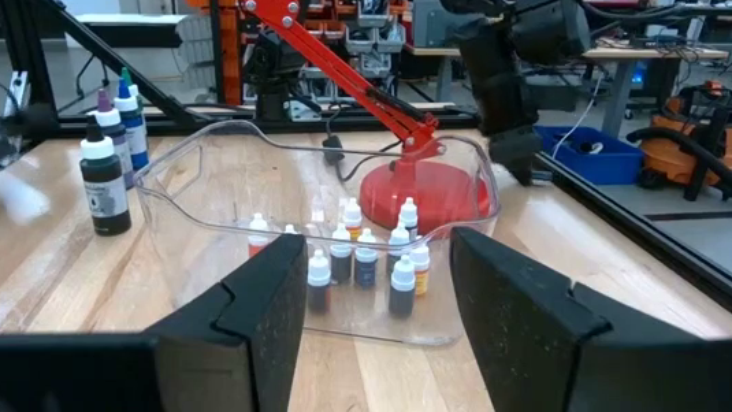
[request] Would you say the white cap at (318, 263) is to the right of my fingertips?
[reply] No
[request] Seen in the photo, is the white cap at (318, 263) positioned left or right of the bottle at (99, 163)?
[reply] right
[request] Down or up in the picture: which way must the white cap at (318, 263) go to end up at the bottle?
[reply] up
